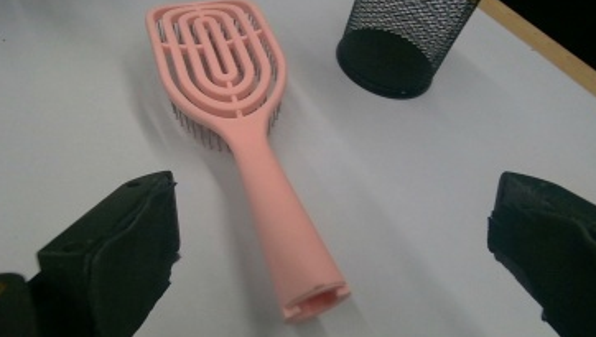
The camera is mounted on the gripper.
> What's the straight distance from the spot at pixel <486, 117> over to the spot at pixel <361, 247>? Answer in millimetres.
171 millimetres
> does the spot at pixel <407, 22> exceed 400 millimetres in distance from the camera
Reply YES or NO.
NO
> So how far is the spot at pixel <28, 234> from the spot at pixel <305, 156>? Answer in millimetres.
147 millimetres
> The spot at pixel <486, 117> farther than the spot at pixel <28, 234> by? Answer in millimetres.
120 millimetres
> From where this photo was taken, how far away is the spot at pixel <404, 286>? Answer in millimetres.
188 millimetres
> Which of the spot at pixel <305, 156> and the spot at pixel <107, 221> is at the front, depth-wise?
the spot at pixel <107, 221>
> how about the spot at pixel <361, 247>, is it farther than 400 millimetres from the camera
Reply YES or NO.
NO
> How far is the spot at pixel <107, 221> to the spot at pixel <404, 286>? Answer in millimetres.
160 millimetres
